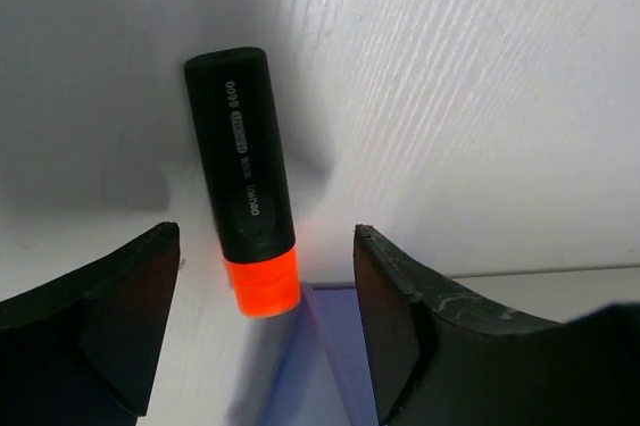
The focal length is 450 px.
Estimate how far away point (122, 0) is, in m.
0.12
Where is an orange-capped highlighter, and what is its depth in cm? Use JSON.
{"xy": [229, 82], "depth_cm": 12.6}
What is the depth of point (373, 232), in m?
0.13
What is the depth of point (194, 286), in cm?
18.5
